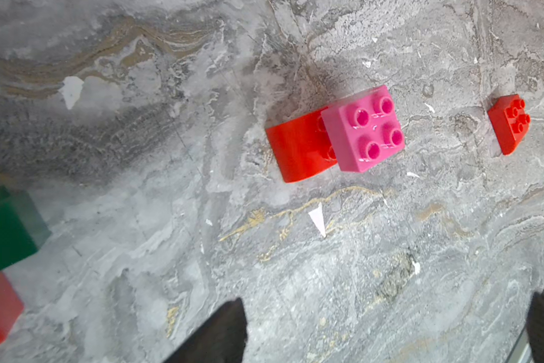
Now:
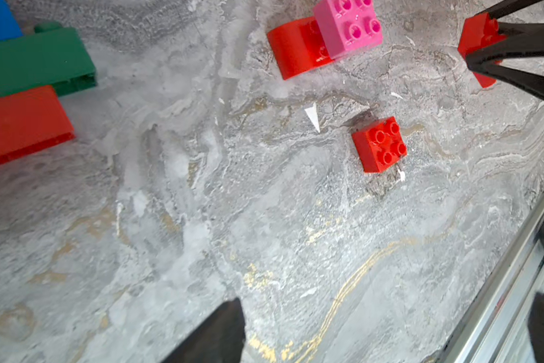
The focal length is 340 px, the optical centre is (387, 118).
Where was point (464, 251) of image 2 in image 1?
[481, 339]
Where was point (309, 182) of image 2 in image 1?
[312, 299]
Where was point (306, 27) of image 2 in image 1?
[312, 124]
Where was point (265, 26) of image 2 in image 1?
[264, 120]
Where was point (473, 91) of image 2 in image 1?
[495, 154]
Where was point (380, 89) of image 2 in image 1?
[395, 172]
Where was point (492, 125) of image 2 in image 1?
[514, 188]
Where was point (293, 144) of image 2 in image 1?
[294, 257]
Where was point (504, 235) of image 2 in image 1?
[523, 310]
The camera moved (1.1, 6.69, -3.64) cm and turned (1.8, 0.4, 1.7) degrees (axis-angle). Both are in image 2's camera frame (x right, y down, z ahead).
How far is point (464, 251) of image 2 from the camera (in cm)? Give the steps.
Match in image 1: (481, 339)
Lens distortion: small, but non-square pixels can throw off triangulation
Depth ≈ 32.5 cm
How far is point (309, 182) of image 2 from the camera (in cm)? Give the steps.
Match in image 1: (312, 299)
Lens distortion: small, but non-square pixels can throw off triangulation
Depth ≈ 23.3 cm
